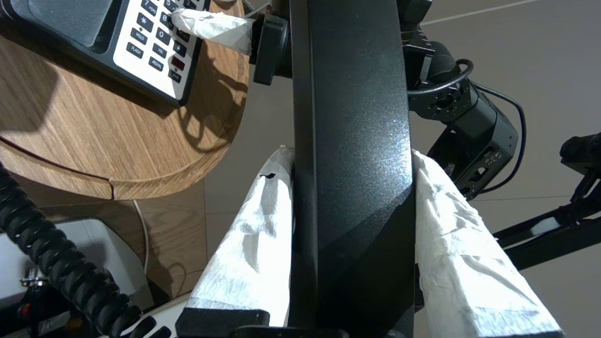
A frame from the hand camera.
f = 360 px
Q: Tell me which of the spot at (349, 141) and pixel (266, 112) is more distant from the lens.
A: pixel (266, 112)
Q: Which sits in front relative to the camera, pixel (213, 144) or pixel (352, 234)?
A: pixel (352, 234)
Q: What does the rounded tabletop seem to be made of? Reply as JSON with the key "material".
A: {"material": "wood"}
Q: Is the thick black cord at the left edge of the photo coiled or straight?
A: The thick black cord is coiled.
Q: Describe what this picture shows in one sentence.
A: A robot's wrist camera looks past two white-wrapped gripper fingers and a long black part toward a rounded wood-look table holding a device with a keypad, with other black robot parts and cables over a grey floor.
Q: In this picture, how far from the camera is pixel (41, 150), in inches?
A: approx. 10 inches
